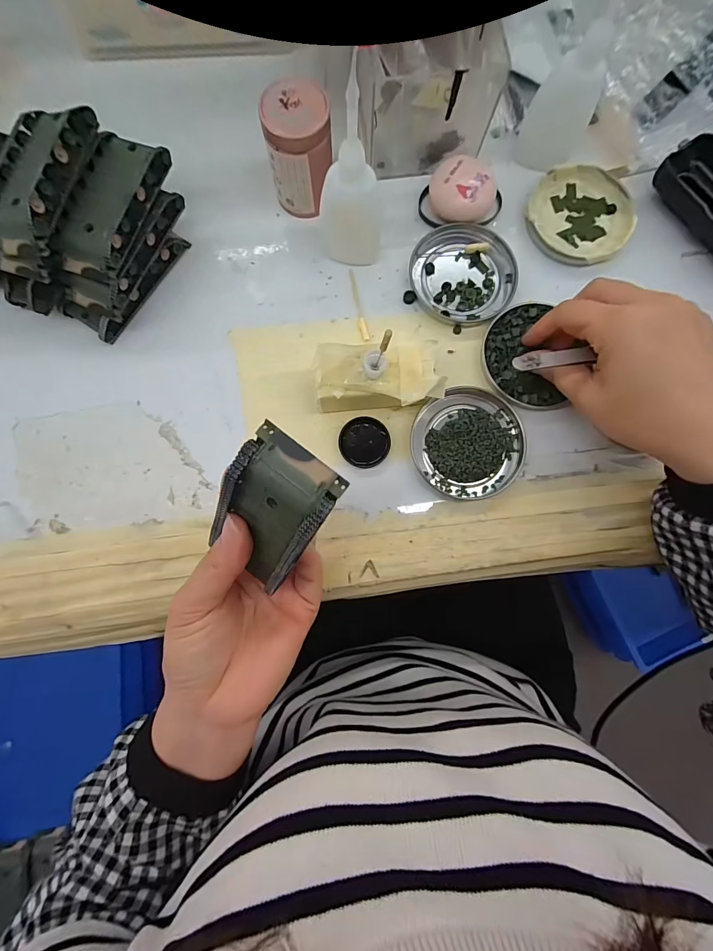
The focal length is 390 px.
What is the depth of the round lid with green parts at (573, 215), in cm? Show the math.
Edge pixels: (525, 216), (636, 216)
Real size ≈ 8.6 cm
Size in the image = 636 - 525 = 111 px
Distance from the camera = focal length · real size / size in the image = 390 · 8.6 / 111 = 30.2 cm
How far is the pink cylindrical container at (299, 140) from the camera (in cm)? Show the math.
Edge pixels: (288, 78), (311, 218)
Real size ≈ 9.8 cm
Size in the image = √((311 - 288)² + (218 - 78)²) = 142 px
Distance from the camera = focal length · real size / size in the image = 390 · 9.8 / 142 = 26.9 cm
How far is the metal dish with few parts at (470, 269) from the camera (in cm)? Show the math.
Edge pixels: (408, 273), (518, 273)
Real size ≈ 8.4 cm
Size in the image = 518 - 408 = 110 px
Distance from the camera = focal length · real size / size in the image = 390 · 8.4 / 110 = 29.8 cm
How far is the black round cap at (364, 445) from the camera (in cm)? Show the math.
Edge pixels: (364, 416), (364, 469)
Real size ≈ 3.8 cm
Size in the image = 469 - 416 = 53 px
Distance from the camera = focal length · real size / size in the image = 390 · 3.8 / 53 = 28.0 cm
